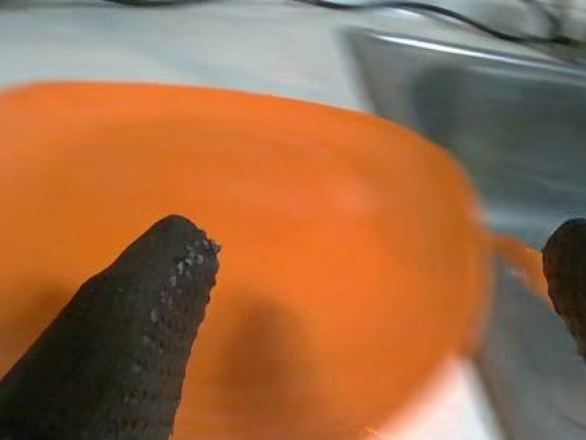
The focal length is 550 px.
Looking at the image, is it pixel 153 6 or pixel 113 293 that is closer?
pixel 113 293

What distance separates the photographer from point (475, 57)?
0.480 m

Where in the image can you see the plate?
(238, 224)

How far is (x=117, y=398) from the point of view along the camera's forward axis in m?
0.063

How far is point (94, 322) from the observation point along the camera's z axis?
68 millimetres

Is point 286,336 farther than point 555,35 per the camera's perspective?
No

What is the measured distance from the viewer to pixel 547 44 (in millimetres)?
548

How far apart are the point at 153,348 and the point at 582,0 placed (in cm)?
64.0

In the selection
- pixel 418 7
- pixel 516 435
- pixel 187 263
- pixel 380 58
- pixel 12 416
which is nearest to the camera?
pixel 12 416

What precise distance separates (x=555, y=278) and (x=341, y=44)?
0.399 metres

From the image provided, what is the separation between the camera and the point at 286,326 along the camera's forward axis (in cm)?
19.4

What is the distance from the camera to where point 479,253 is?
223 millimetres

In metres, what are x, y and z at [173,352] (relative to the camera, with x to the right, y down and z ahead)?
(-0.017, 0.019, 0.080)

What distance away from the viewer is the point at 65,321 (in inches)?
2.71

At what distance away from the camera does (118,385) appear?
0.206 feet

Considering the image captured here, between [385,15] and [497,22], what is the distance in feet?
0.404

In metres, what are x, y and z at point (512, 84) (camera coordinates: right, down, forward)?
(0.206, -0.127, 0.487)
